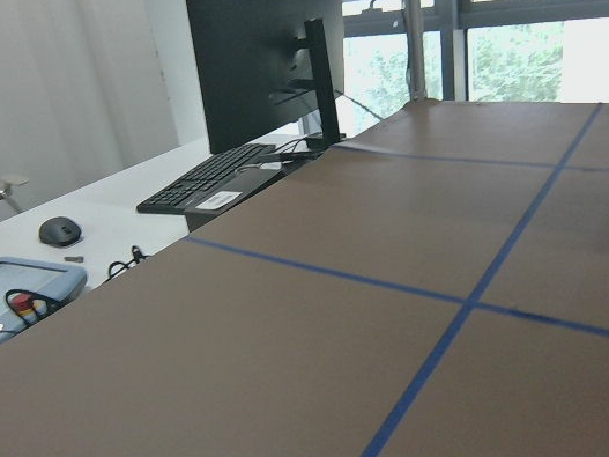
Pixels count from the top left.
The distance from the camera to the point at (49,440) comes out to 41.8 centimeters.
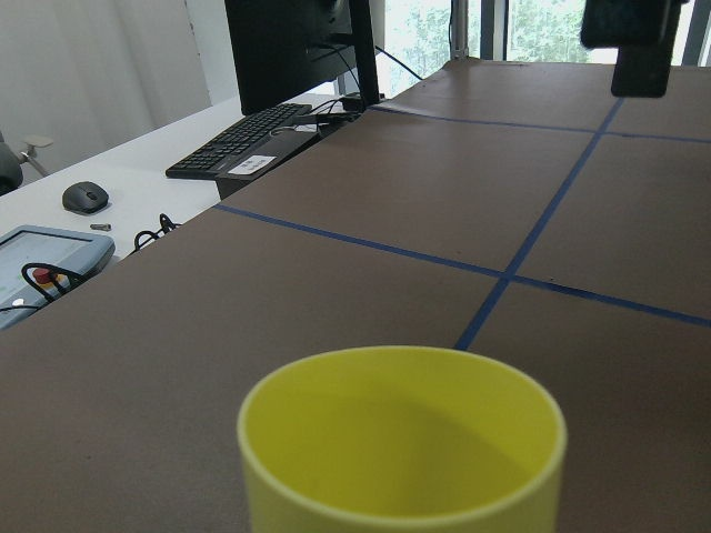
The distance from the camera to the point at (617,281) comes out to 46.2 centimeters.
